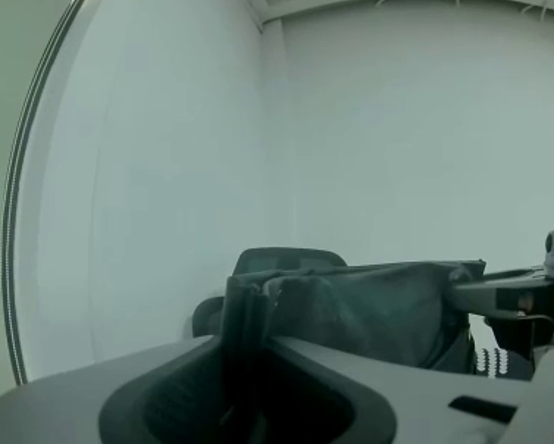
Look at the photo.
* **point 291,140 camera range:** 1.35 m
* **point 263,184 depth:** 1.30 m
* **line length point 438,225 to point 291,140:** 0.98 m
